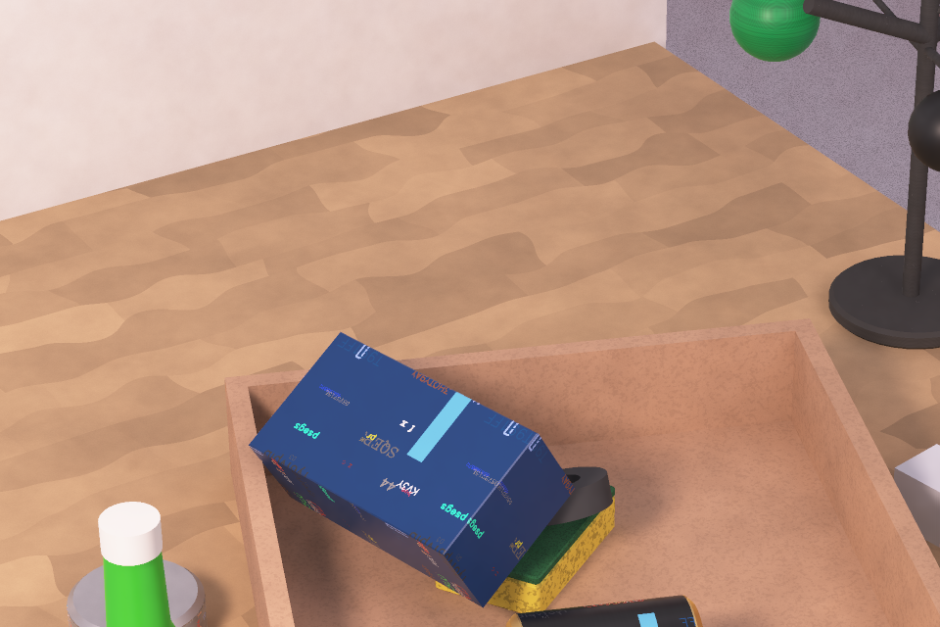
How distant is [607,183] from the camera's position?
237.5 cm

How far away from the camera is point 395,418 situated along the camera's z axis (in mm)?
1859

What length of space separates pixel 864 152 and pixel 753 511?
1.94 metres

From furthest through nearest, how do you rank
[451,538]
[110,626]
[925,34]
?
[925,34] → [451,538] → [110,626]

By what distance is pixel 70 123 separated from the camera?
7.653ft

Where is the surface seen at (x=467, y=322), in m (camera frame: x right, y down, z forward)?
(-0.002, 0.007, 2.194)

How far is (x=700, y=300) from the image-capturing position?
2.22 metres

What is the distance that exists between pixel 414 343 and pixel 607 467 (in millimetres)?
216

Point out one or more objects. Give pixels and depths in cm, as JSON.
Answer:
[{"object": "box", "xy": [413, 467], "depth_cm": 183.1}]

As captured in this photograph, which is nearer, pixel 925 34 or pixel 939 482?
pixel 939 482

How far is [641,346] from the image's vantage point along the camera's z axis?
2.02 metres

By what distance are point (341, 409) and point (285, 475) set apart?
57 millimetres

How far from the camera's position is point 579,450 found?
204.0 cm

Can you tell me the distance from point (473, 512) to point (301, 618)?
156 mm

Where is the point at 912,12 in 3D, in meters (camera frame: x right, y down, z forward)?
(0.622, -0.423, 4.221)

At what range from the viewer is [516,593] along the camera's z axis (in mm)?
1873

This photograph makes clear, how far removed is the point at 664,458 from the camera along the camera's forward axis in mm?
2029

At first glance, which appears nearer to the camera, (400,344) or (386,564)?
(386,564)
